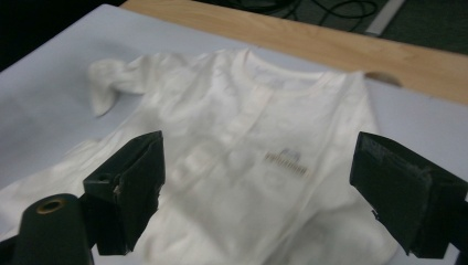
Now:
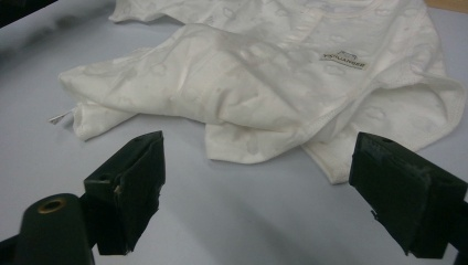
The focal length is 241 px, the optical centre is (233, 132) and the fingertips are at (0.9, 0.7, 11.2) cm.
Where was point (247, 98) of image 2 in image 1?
[176, 241]
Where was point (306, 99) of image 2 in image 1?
[239, 231]
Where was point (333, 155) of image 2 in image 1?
out of view
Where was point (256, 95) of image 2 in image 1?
[185, 237]
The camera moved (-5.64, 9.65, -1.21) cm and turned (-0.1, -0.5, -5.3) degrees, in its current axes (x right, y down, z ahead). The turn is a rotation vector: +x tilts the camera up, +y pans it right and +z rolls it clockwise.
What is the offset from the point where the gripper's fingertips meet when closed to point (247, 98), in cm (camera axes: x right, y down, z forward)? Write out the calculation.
Same point in image 1: (176, 241)
Lens distortion: small
Corrected for the turn = (176, 241) rotated by (0.1, 0.5, 5.3) degrees = (168, 235)
Disparity in y = 235 - 98 = 137 px
Pixels from centre = 235 - 132 = 103 px
Depth = (focal length × move down - pixels from centre × move ahead) / disparity = (241 × 9.65 - 103 × (-1.21)) / 137 = (2325.65 - (-124.63)) / 137 = 2450.28 / 137 = 17.9 cm
Right of the camera = (x - centre x) × depth / focal length = (247 - 233) × 17.9 / 241 = 1.0 cm
Down from the camera = (y - centre y) × depth / focal length = (98 - 132) × 17.9 / 241 = -2.5 cm
Offset = (right, down, depth) - fingertips = (1.0, -2.5, 17.9) - (0.9, 0.7, 11.2) = (0.1, -3.2, 6.7) cm
Would closing now pinch that exact spot? no
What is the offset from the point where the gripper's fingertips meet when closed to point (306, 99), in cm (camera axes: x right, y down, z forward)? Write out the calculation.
Same point in image 1: (239, 231)
Lens distortion: small
Corrected for the turn = (239, 231) rotated by (0.1, 0.5, 5.3) degrees = (232, 231)
Disparity in y = 231 - 99 = 132 px
Pixels from centre = 231 - 132 = 99 px
Depth = (focal length × move down - pixels from centre × move ahead) / disparity = (241 × 9.65 - 99 × (-1.21)) / 132 = (2325.65 - (-119.79)) / 132 = 2445.44 / 132 = 18.5 cm
Right of the camera = (x - centre x) × depth / focal length = (306 - 233) × 18.5 / 241 = 5.6 cm
Down from the camera = (y - centre y) × depth / focal length = (99 - 132) × 18.5 / 241 = -2.5 cm
Offset = (right, down, depth) - fingertips = (5.6, -2.5, 18.5) - (0.9, 0.7, 11.2) = (4.7, -3.2, 7.3) cm
Would closing now pinch that exact spot? no
